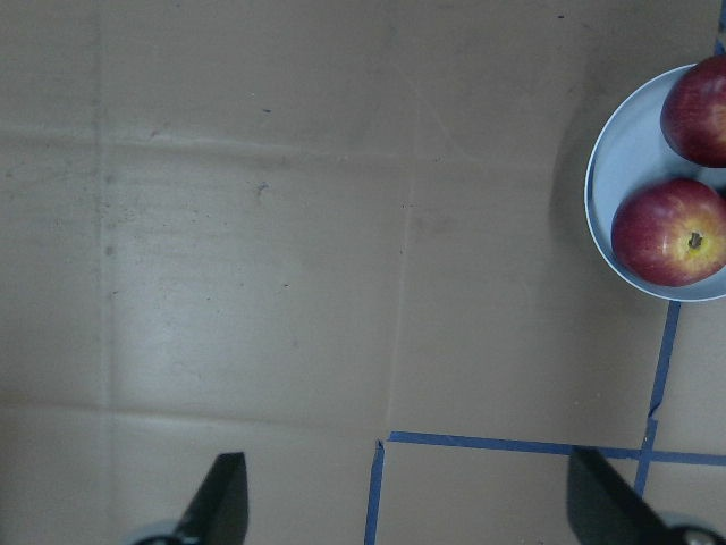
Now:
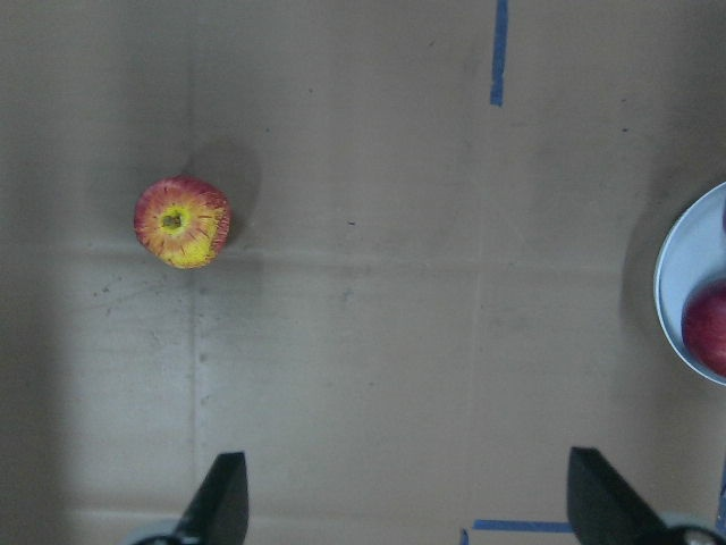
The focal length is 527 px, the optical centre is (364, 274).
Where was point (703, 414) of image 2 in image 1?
[635, 330]
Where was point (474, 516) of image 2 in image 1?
[391, 427]
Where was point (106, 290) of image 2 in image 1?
[8, 175]
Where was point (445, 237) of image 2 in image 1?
[365, 129]
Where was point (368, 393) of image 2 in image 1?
[282, 294]
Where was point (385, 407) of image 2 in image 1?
[300, 309]
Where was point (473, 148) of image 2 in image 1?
[397, 31]
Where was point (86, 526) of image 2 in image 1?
out of view
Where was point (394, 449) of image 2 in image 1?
[309, 354]
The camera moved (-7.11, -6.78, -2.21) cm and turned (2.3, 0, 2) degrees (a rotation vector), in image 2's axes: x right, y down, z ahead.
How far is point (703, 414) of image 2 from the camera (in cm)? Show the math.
Same point in image 1: (635, 330)
Lens distortion: small
Without the rotation = (635, 330) rotated by (-2.3, 0, -2) degrees = (638, 342)
Parallax in y = 342 - 414 = -72 px
Pixels from centre = 342 - 274 = 68 px
Depth = (focal length * move down - pixels from centre * move ahead) / parallax = (527 * (-6.78) - 68 * (-2.21)) / (-72) = (-3573.06 - (-150.28)) / (-72) = -3422.78 / (-72) = 47.5 cm
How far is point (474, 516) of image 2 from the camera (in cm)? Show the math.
Same point in image 1: (391, 427)
Lens distortion: small
Without the rotation = (391, 427) rotated by (-2.3, 0, -2) degrees = (397, 449)
Parallax in x = 397 - 474 = -77 px
Pixels from centre = 397 - 364 = 33 px
Depth = (focal length * move right - pixels from centre * move ahead) / parallax = (527 * (-7.11) - 33 * (-2.21)) / (-77) = (-3746.97 - (-72.93)) / (-77) = -3674.04 / (-77) = 47.7 cm
